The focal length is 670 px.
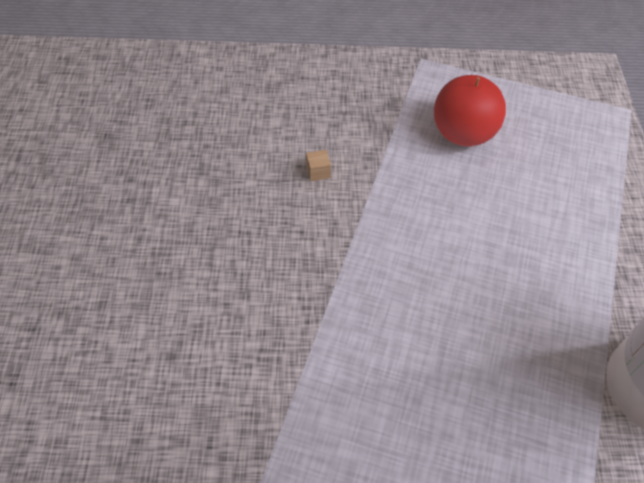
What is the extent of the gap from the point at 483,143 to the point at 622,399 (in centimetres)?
28.4

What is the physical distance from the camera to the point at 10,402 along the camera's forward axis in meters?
0.542

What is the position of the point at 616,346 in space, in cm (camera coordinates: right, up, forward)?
(25.7, -9.1, 57.4)

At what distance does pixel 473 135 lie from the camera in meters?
0.661

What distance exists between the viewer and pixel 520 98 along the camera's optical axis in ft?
2.440

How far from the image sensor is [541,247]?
63.1 centimetres

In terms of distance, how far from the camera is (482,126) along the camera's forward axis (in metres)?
0.655

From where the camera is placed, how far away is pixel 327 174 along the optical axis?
66.9cm

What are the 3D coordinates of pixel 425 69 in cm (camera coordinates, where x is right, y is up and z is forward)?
(12.0, 19.8, 76.7)

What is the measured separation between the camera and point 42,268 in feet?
2.005

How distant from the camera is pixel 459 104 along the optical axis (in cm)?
65.2

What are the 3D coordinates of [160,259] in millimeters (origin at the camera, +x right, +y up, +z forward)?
(-147, -16, 618)

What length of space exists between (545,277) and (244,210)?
0.291 meters

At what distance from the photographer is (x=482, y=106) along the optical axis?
648 millimetres
